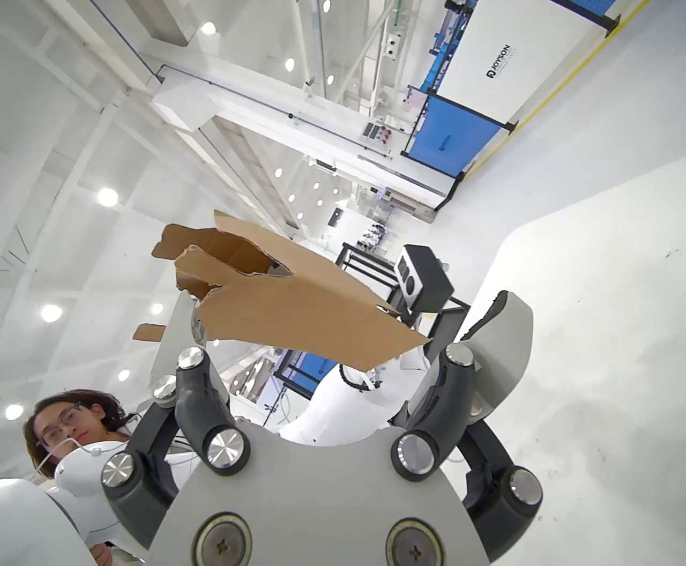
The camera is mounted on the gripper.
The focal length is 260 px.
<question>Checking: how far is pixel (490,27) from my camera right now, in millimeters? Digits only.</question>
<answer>2162</answer>
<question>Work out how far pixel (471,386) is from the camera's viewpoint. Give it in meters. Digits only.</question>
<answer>0.075</answer>
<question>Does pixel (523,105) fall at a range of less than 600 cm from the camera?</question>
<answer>yes</answer>
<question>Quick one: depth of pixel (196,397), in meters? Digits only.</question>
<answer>0.074</answer>
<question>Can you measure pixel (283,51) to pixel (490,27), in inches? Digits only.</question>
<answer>128.1</answer>
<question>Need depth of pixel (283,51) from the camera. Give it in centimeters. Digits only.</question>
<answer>409.7</answer>
